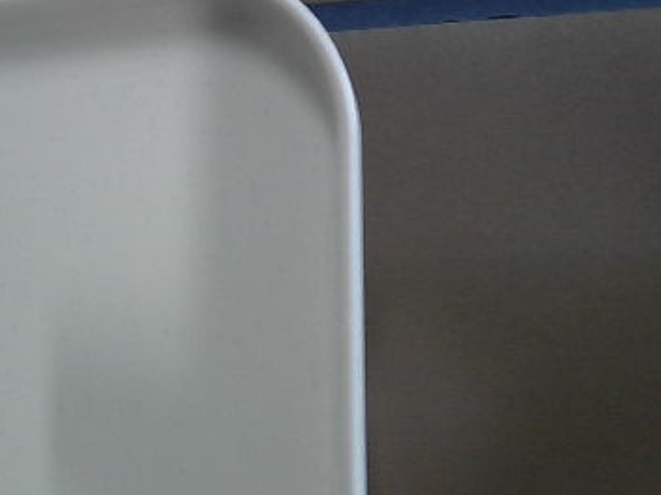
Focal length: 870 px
> Compute the depth of pixel x=573, y=383 in camera coordinates.
26.9 cm.
> Is pixel x=6, y=490 out past 10 cm from the camera? Answer yes or no.
Yes.
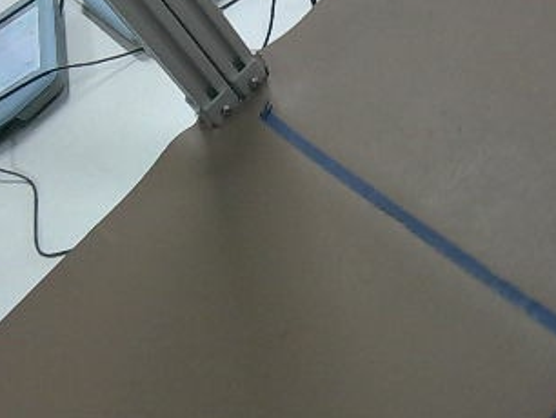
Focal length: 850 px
> Compute the depth of pixel x=33, y=109 in camera coordinates.
104.7 cm.
> Is pixel x=160, y=386 out past 130 cm from the camera? Answer yes or no.
No.
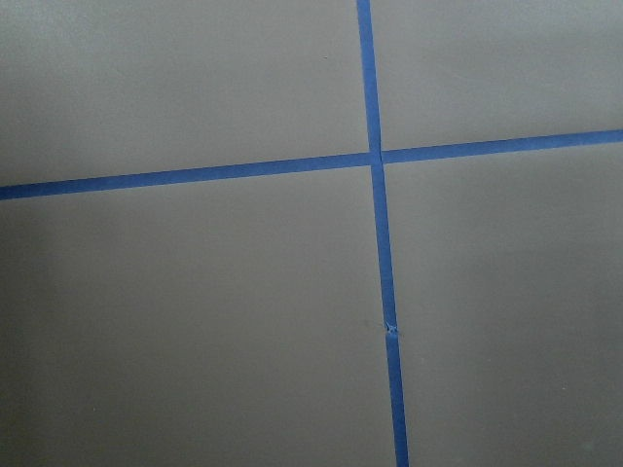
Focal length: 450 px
> Compute the depth of pixel x=151, y=71 in camera coordinates.
34.1 cm.
> Is pixel x=156, y=193 out past 80 cm from the camera? Answer yes or no.
No.
